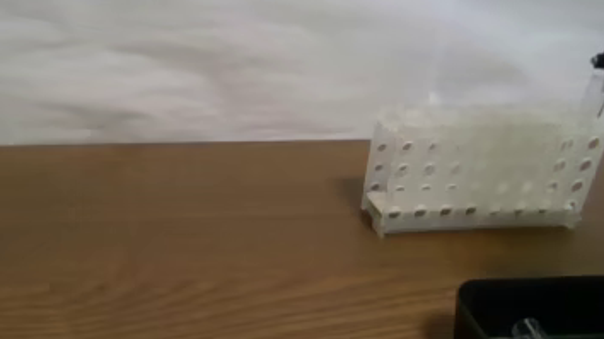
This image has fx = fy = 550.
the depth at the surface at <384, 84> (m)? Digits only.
0.645

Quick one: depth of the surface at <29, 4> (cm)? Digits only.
52.4

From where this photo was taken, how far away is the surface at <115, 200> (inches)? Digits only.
19.6

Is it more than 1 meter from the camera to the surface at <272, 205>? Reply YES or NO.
NO.

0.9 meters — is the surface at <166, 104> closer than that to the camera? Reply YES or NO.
YES.

